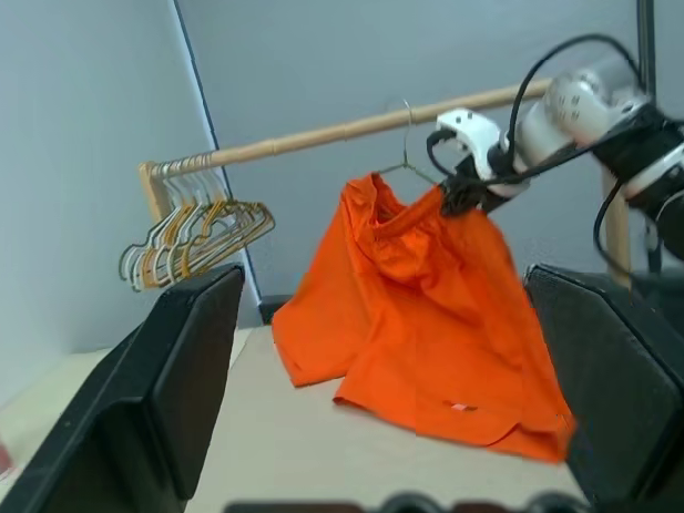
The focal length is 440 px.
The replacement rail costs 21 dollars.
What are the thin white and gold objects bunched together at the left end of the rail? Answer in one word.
Hangers
Estimate the real-world distance between the shorts at (417, 310) and pixel (643, 167).
Approximately 12.6 inches
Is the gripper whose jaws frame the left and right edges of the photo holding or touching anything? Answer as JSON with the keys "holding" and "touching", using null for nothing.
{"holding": null, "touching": null}
please estimate depth for the shorts at (417, 310)
Approximately 23.4 inches
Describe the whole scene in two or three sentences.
A wooden rail stands over a pale surface in front of plain grey-blue walls, with a bunch of empty hangers at its left end. An orange garment hangs near the middle, and a white and black robot arm reaches in from the right to touch it. Dark gripper parts frame the left and right sides of the view.
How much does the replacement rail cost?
The replacement rail costs 21 dollars.
